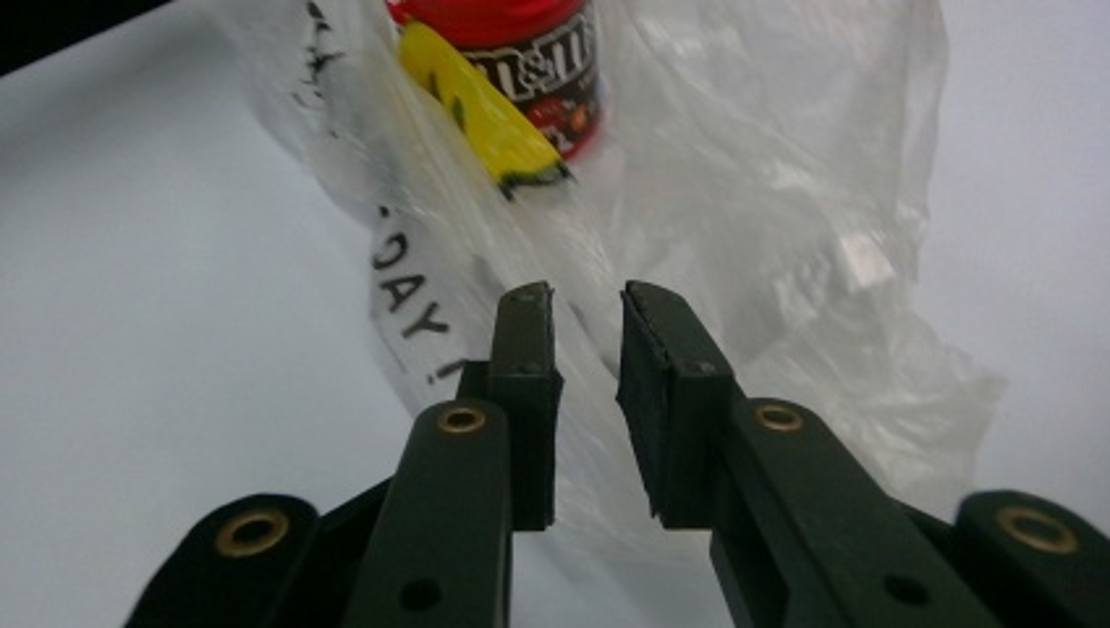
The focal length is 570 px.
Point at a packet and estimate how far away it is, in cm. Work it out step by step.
Location: (477, 111)
Endpoints: (458, 128), (497, 89)
Apparent span = sqrt((497 - 458)^2 + (128 - 89)^2) = 55 px
Physical span: about 1.6 cm
Depth = focal length * physical span / apparent span = 570 * 1.6 / 55 = 16.6 cm
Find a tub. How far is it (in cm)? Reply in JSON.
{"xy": [524, 51], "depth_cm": 18.2}
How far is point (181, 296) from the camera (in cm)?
22.3
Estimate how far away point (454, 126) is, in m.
0.174
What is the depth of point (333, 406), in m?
0.187
